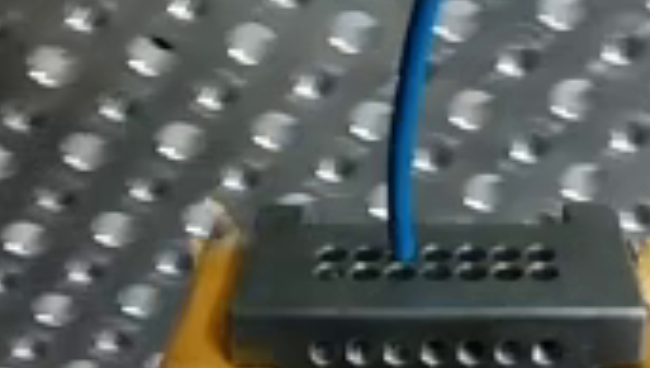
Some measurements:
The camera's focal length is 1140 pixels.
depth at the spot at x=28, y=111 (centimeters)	23.6
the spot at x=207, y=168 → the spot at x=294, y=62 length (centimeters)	3.2
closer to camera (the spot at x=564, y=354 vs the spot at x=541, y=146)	spot at x=564, y=354
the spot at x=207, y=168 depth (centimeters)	23.9
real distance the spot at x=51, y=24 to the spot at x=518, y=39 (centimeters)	9.0
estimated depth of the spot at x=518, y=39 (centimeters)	21.3
